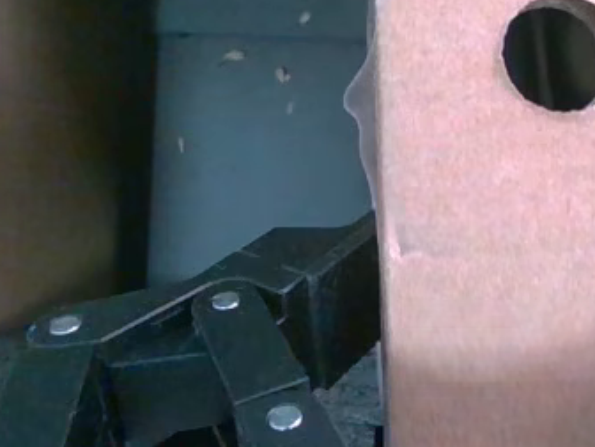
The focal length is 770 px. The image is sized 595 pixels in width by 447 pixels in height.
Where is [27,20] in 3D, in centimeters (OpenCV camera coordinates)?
(-14.3, -11.2, 45.7)

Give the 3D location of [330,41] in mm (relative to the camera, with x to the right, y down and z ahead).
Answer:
(21, -113, 485)

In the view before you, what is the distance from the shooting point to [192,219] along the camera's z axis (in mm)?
514

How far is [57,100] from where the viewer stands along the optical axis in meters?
0.50

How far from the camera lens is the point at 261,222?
0.51 metres

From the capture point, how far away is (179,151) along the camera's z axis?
512 millimetres

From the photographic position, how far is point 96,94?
544 millimetres

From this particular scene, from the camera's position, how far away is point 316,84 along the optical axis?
495 millimetres

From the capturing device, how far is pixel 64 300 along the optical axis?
522mm

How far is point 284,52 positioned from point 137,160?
0.18 meters

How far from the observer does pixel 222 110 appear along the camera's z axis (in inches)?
19.87

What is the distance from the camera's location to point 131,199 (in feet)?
2.04

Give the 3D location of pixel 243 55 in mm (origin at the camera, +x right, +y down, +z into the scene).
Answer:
(-32, -105, 498)
